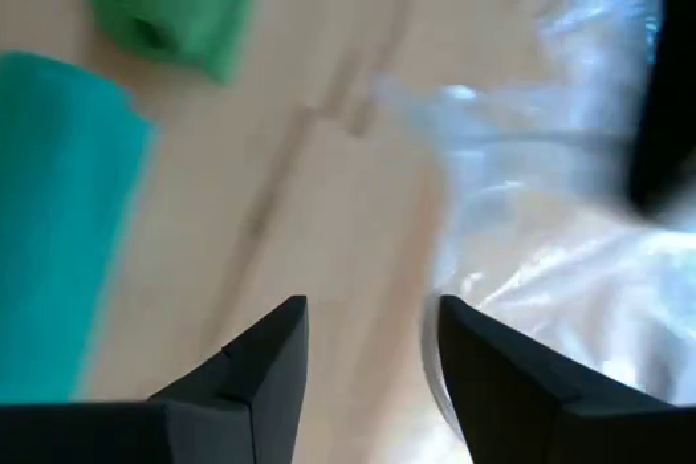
Is the teal roll seen at (24, 226) farther from or closer to the camera than the bag seen at (566, 239)? State which. Answer: Closer.
What horizontal direction, left or right, takes the bag seen at (566, 239) to the teal roll seen at (24, 226) in this picture? Answer: Left.
